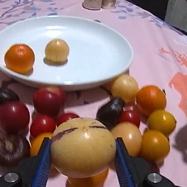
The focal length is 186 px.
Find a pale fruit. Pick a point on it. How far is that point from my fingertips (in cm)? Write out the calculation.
Where the fingertips would meet: pixel (81, 145), depth ≈ 13.1 cm
Pale fruit: pixel (57, 51), depth ≈ 29.8 cm
Forward = object depth - fingertip depth = 29.8 - 13.1 = 16.7 cm
Right of the fingertips ≈ -4.1 cm
Down from the fingertips ≈ -11.1 cm
Distance = √(forward² + right² + down²) = √(16.7² + (-4.1)² + (-11.1)²) = 20.5 cm
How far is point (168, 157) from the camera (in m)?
0.199
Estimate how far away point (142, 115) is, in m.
0.248
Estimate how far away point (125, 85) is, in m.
0.252
